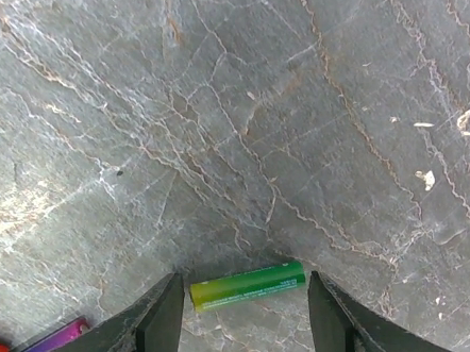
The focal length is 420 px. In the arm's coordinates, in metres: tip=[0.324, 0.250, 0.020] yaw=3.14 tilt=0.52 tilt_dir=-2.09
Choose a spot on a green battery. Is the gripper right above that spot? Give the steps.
Green battery: at (247, 285)
Going straight down, the gripper lands at: (238, 269)
Gap right in the image ≈ 0.003 m
Gap up in the image ≈ -0.006 m
Image right, in the arm's axes = (cos(yaw), sin(yaw)) = (cos(3.14), sin(3.14)) = (-1.000, 0.002)
Image up, in the arm's axes = (-sin(yaw), cos(yaw)) = (-0.002, -1.000)
Move = gap right × image right + gap up × image up = 0.003 × (-1.000, 0.002) + (-0.006) × (-0.002, -1.000) = (-0.003, 0.006) m
Target = tip + move = (0.324, 0.250) + (-0.003, 0.006) = (0.321, 0.256) m
Distance to move = √((-0.003)² + 0.006²) = 0.007 m
Lined up (within 0.02 m)? 0.007 < 0.02, so yes
